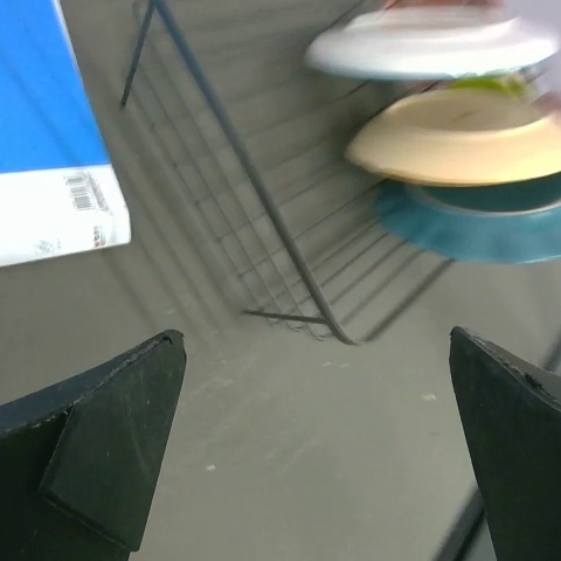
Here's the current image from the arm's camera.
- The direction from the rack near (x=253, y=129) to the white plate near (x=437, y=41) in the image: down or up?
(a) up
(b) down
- a
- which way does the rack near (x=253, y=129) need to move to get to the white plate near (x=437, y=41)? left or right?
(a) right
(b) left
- a
